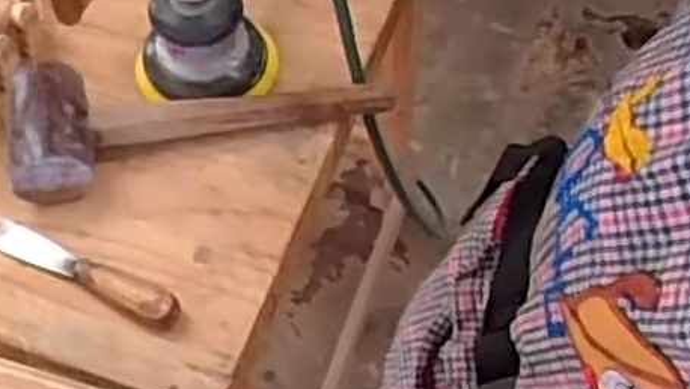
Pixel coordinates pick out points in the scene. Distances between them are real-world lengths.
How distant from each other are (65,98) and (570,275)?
513mm

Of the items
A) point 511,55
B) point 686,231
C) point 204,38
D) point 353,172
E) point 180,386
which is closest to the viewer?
point 686,231

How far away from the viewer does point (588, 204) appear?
0.31 m

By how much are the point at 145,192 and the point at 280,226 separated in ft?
0.37

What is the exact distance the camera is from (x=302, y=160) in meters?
0.78

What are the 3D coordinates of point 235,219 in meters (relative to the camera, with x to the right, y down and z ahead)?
(-0.084, 0.019, 0.749)

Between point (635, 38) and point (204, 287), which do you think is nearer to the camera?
point (204, 287)

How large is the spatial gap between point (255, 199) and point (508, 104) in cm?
120.8

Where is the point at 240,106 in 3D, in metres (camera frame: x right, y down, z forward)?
(-0.084, -0.070, 0.774)

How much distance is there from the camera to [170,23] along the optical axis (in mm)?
764

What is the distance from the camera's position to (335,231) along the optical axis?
169.3cm

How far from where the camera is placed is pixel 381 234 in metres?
1.63

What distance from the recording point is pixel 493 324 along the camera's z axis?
1.471 feet

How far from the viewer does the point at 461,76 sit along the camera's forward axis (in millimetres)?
1936

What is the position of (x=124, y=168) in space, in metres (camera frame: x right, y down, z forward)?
(-0.177, -0.021, 0.777)

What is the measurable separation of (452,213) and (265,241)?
3.569ft

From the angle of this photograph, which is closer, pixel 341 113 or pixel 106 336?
pixel 106 336

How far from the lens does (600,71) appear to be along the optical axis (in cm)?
190.3

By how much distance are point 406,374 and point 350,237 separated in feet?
3.72

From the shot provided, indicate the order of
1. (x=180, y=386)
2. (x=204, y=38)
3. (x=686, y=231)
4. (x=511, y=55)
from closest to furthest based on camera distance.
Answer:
(x=686, y=231), (x=180, y=386), (x=204, y=38), (x=511, y=55)

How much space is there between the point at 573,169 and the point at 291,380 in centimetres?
126.1

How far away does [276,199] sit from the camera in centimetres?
76.1

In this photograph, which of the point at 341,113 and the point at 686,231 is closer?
the point at 686,231
